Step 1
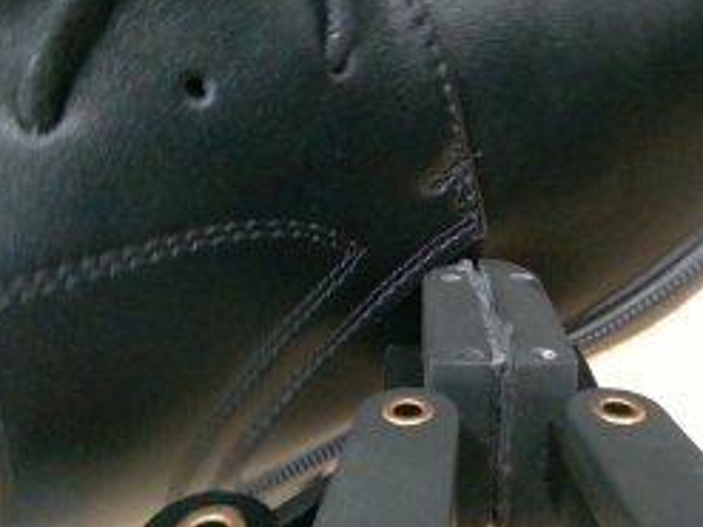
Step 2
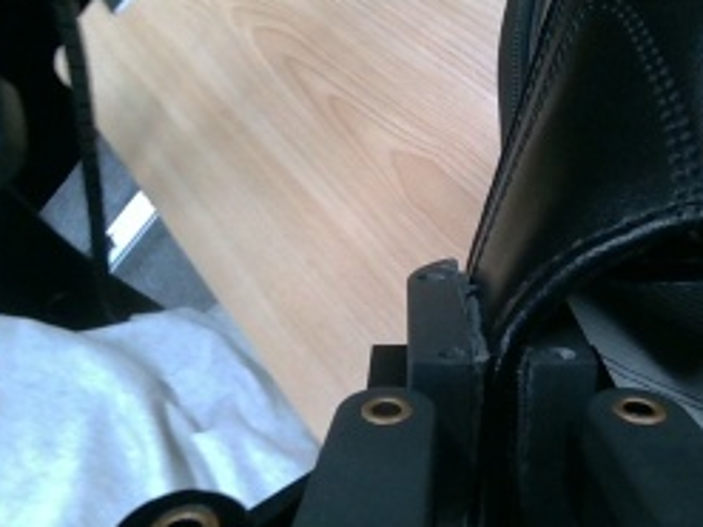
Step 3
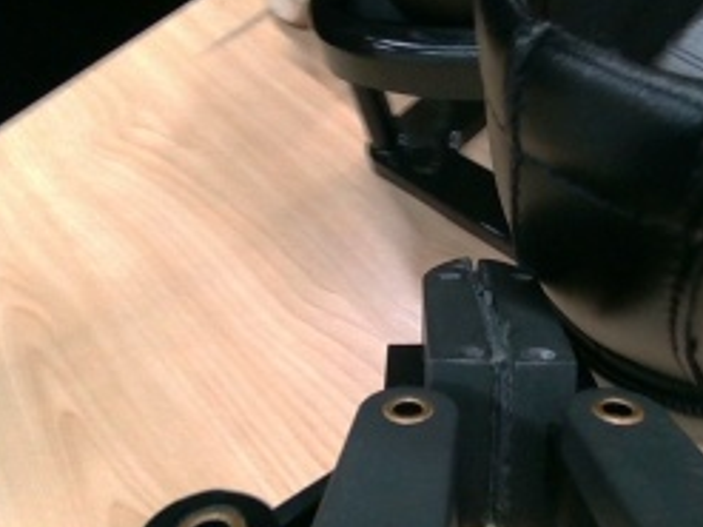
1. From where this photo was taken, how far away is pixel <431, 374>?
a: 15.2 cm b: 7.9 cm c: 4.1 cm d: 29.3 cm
b
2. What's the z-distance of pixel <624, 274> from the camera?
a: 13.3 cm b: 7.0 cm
b
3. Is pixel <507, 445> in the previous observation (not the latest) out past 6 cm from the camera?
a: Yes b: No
a
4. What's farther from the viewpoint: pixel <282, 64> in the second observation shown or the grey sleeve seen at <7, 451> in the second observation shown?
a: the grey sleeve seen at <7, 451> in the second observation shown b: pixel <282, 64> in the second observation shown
b
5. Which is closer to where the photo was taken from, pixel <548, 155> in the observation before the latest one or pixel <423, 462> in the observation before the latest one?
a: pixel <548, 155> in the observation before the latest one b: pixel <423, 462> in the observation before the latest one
b
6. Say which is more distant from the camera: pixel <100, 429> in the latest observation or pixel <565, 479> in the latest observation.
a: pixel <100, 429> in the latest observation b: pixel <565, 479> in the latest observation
a
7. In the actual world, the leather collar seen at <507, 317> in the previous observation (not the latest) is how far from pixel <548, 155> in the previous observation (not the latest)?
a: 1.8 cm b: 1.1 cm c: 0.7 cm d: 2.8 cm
d
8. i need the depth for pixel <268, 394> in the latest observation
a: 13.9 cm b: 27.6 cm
b
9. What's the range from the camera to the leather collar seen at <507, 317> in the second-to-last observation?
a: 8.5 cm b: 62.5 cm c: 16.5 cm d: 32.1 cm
a
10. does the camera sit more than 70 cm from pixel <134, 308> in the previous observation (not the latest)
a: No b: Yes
a
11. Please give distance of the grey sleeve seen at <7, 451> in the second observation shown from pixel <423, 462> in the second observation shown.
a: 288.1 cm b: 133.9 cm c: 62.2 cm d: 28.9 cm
d
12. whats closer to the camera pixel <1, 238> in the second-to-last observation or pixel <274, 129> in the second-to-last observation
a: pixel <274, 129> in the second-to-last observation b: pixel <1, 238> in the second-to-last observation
a
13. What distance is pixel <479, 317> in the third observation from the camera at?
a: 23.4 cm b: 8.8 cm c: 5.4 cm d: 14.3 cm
b
